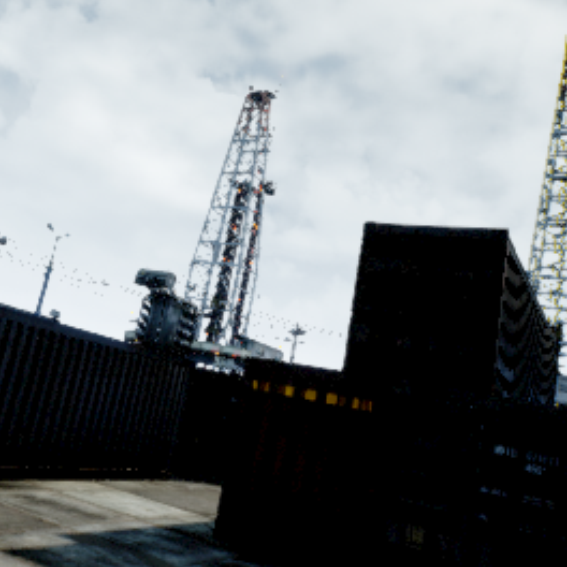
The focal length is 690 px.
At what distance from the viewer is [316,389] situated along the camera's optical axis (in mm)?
11548

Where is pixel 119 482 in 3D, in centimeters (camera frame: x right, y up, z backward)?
(-376, -445, -1552)

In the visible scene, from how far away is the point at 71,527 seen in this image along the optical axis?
10.1m

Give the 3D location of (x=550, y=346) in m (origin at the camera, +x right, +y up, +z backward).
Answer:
(7.76, -1.84, -21.54)

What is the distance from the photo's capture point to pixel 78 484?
13976 mm

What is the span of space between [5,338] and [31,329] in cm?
63

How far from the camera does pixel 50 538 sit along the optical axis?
361 inches

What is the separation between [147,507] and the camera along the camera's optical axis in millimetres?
13076

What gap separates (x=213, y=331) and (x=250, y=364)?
55602 mm

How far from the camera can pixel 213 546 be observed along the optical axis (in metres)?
11.0

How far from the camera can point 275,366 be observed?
11.9 m

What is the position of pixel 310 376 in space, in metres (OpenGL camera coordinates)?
(0.37, -1.54, -11.64)

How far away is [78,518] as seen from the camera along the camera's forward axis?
10761mm

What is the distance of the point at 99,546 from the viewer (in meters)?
9.34
